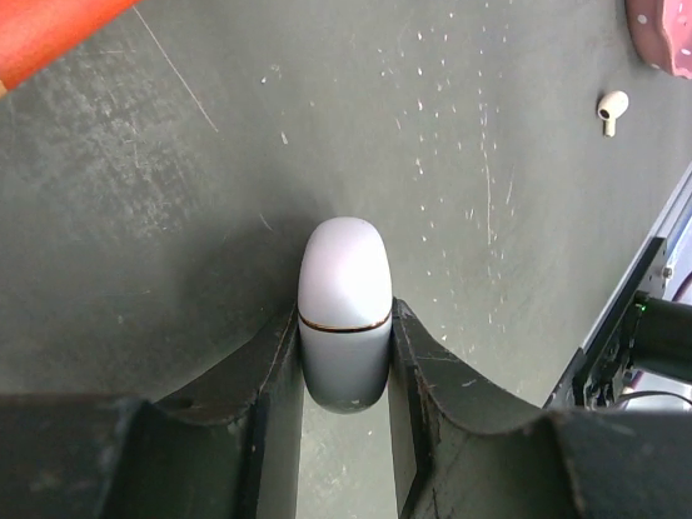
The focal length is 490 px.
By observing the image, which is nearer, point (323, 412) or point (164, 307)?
point (164, 307)

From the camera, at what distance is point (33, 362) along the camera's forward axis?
10.2cm

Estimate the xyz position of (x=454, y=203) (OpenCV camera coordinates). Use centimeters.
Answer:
(4.6, -2.4, 20.7)

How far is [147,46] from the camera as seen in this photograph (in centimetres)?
10.6

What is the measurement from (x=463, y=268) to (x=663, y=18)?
0.214 meters

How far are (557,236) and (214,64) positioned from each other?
0.240m

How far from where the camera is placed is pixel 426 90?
0.585 feet

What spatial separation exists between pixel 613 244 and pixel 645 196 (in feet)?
0.248

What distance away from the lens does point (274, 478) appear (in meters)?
0.084

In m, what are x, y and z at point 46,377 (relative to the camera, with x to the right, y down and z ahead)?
(-0.065, 0.026, 0.105)

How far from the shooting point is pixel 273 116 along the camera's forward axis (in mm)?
133

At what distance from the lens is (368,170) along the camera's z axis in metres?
0.165

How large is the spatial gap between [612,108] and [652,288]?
23.1 cm

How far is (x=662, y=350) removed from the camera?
383mm

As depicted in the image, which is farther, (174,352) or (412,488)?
(174,352)

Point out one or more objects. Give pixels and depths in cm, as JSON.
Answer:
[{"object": "white charging case", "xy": [344, 287], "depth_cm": 11.5}]

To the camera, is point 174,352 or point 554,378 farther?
point 554,378

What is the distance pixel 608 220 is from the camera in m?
0.359
